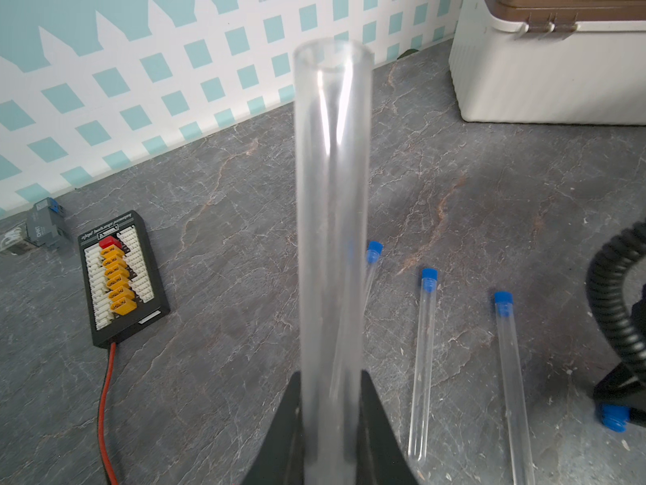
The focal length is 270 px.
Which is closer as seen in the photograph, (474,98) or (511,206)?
(511,206)

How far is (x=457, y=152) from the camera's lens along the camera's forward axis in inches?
15.12

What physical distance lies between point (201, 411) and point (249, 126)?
374mm

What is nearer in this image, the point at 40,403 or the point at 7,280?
the point at 40,403

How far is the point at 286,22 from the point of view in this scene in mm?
419

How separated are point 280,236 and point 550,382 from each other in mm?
301

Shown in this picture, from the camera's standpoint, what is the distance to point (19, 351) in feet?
0.947

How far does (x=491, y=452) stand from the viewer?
0.221 metres

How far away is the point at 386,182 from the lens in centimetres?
36.6

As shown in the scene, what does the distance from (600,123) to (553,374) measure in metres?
0.360

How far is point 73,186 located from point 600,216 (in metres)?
0.738

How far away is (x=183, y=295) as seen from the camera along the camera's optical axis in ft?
1.008

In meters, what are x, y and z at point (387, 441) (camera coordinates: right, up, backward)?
(0.016, -0.045, -0.067)

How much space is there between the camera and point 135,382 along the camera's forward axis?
0.267 meters

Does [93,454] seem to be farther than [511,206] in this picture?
No

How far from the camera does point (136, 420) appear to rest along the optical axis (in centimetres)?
25.2

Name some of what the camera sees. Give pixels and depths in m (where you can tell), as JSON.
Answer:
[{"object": "connector board", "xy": [121, 277], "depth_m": 0.293}, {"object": "red wire", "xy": [102, 404]}, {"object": "open test tube", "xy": [333, 211]}, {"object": "loose stopper", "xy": [611, 415], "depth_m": 0.223}]

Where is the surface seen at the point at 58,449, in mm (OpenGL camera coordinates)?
(-230, -168, -245)
